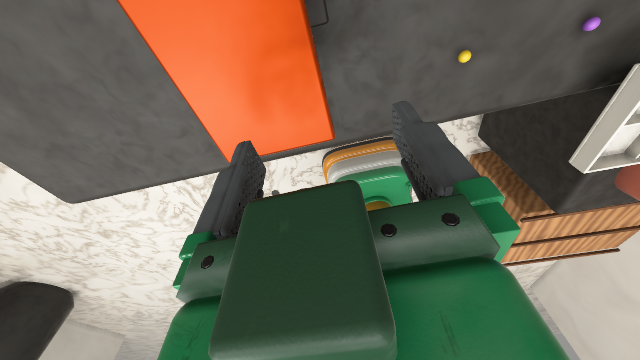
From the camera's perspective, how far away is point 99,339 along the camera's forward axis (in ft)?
10.83

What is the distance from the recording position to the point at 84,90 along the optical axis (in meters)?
0.28

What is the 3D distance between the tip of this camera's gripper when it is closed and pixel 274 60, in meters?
0.07

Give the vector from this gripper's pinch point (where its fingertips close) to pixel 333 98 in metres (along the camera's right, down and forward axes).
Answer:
(0.016, -0.080, 0.140)

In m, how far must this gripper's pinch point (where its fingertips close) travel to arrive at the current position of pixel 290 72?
0.06

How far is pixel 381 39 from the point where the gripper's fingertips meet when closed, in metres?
0.17

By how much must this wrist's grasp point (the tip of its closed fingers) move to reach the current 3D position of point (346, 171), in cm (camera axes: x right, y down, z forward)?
(12.6, -1.3, 92.2)

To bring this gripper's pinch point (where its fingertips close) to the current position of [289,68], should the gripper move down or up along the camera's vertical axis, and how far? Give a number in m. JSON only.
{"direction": "up", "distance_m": 0.053}

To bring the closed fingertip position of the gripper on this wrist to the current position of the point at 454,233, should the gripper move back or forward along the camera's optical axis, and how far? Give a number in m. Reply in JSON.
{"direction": "back", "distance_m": 0.094}

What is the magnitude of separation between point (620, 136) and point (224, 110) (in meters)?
0.49

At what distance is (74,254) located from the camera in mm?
1910

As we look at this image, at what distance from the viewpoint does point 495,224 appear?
0.07 m

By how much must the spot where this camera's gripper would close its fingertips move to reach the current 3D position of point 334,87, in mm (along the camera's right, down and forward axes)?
(17, -90, 130)

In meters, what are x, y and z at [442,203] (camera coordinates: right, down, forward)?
(0.038, 0.007, 0.069)

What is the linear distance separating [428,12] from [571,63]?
0.668 ft

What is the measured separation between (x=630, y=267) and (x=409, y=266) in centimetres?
293.7

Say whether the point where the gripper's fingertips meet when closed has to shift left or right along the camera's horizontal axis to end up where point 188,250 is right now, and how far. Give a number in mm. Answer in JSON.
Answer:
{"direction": "left", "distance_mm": 57}

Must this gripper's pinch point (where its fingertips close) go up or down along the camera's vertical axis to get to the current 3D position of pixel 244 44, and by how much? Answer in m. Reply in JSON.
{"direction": "up", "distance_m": 0.063}

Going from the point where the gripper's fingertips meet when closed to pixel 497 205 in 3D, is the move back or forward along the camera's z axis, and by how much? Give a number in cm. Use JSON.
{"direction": "back", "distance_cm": 8.0}

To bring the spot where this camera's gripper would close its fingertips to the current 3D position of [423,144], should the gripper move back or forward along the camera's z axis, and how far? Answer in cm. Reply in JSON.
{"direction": "back", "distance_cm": 5.0}
